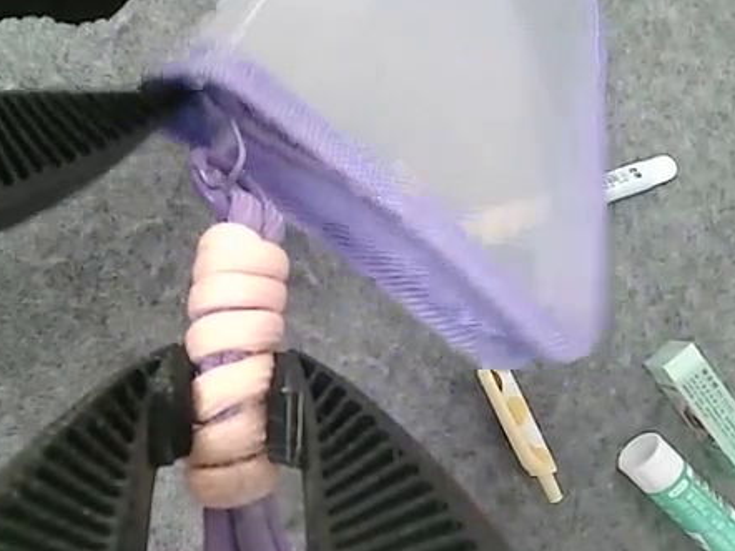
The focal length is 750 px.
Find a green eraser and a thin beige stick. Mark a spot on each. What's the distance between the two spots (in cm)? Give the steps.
Green eraser: pixel (710, 410), depth ~ 29.2 cm
Thin beige stick: pixel (521, 433), depth ~ 28.6 cm
Difference in the image plane ~ 7.6 cm
Depth difference = 29.2 - 28.6 = 0.6 cm
Straight-line distance = sqrt(difference in the image plane**2 + depth difference**2) = sqrt(7.6**2 + 0.6**2) = 7.6 cm
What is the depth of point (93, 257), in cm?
28.1
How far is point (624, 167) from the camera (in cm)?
31.3
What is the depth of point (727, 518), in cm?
28.2
